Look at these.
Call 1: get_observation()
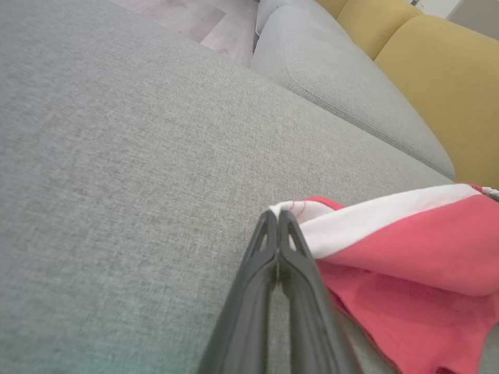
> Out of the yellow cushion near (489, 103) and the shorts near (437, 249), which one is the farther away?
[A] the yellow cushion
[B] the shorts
[A] the yellow cushion
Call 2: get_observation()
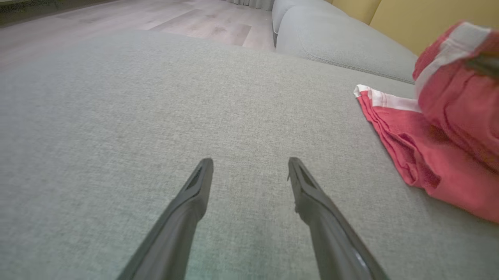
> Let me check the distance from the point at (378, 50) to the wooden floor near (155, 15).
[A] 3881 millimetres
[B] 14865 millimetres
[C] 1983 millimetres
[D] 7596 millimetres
[C] 1983 millimetres
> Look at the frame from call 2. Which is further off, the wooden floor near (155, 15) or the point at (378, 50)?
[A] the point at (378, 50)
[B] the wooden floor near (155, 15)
[B] the wooden floor near (155, 15)
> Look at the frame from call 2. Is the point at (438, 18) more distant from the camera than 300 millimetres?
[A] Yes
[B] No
[A] Yes
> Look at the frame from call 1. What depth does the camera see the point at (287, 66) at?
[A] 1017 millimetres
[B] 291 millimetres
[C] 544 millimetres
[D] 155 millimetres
[C] 544 millimetres
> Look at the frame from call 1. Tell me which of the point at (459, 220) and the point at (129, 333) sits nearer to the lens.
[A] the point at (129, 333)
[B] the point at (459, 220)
[A] the point at (129, 333)
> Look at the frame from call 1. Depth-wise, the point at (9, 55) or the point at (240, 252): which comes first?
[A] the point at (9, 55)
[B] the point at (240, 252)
[B] the point at (240, 252)
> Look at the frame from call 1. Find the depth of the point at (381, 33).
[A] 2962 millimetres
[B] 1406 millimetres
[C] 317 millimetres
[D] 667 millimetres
[B] 1406 millimetres
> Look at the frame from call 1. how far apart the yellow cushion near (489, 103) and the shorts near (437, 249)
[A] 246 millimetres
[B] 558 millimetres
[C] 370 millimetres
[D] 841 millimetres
[D] 841 millimetres
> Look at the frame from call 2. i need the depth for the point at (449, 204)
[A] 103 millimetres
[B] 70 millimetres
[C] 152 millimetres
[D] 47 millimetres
[C] 152 millimetres
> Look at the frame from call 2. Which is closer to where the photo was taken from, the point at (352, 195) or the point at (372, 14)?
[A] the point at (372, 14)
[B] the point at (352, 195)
[B] the point at (352, 195)
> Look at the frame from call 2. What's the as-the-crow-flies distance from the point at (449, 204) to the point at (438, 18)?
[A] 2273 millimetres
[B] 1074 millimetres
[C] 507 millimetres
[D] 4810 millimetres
[B] 1074 millimetres
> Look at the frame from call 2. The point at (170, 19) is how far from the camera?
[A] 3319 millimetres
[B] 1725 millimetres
[B] 1725 millimetres
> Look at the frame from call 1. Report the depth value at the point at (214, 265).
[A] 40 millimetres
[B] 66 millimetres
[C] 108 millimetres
[C] 108 millimetres
